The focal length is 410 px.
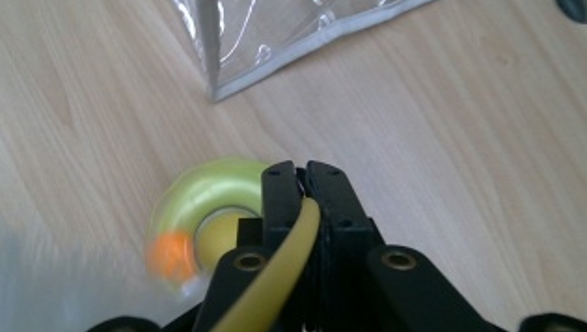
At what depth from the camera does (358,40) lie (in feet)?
0.966

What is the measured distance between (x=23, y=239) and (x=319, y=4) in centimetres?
24.7

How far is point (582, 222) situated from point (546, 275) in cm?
5.0

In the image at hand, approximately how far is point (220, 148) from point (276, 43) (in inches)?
3.27

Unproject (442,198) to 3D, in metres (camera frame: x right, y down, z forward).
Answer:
(0.103, 0.023, 0.288)

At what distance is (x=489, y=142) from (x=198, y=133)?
0.684 feet

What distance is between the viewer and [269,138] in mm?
269

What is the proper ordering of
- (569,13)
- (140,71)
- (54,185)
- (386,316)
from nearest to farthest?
1. (386,316)
2. (54,185)
3. (140,71)
4. (569,13)

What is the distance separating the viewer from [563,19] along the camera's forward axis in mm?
337

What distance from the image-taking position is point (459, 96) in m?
0.305

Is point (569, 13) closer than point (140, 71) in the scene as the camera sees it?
No

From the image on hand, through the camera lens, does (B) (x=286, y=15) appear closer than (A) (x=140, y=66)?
No

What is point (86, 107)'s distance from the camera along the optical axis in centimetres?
24.7

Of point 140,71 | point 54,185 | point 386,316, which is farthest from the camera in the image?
point 140,71

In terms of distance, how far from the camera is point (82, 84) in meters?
0.249

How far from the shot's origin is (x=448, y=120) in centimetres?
30.0

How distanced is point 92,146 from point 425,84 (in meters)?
0.233

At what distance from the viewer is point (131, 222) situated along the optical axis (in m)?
0.242

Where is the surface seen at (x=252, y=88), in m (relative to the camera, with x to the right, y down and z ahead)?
(-0.028, -0.052, 0.272)

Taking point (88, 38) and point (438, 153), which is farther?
point (438, 153)

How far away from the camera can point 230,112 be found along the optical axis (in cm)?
26.6

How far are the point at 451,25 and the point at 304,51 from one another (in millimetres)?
122

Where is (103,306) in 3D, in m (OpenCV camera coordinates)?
(-0.113, 0.084, 0.232)
